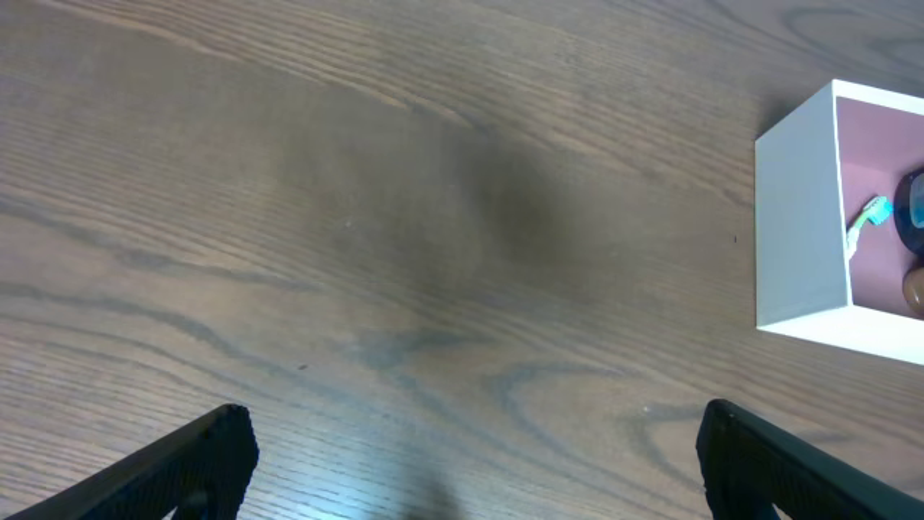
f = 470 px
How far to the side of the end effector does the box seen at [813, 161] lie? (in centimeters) right: 27.3
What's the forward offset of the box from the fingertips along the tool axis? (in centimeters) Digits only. 29.3
